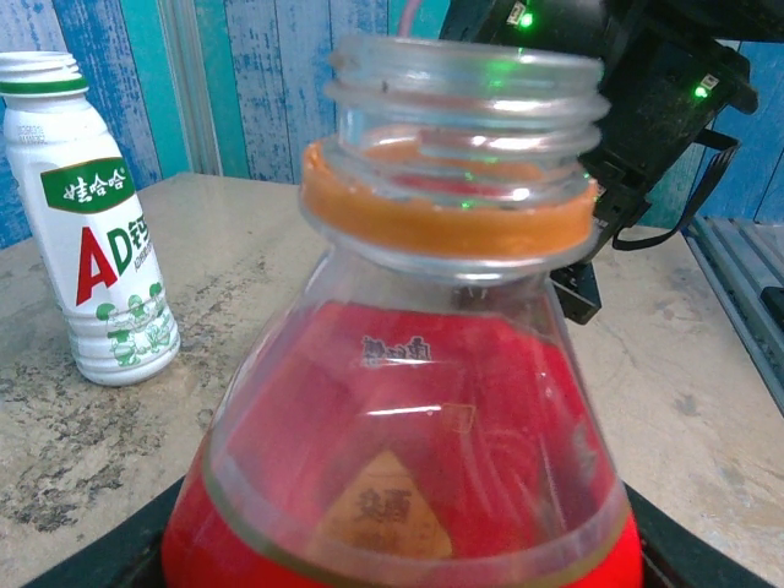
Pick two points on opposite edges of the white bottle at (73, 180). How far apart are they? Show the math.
Actual size ≈ 19.7 cm
Edge pixels: (30, 51), (140, 380)
Size in the image = √((140 − 30)² + (380 − 51)²) = 347 px
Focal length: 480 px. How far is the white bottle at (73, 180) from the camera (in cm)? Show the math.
Distance = focal length × actual size / size in the image = 480 × 19.7 / 347 = 27.3 cm
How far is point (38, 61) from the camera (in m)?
0.238
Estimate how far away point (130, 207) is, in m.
0.284
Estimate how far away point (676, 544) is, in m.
0.063
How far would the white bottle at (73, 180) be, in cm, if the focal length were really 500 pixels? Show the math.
Distance = focal length × actual size / size in the image = 500 × 19.7 / 347 = 28.4 cm
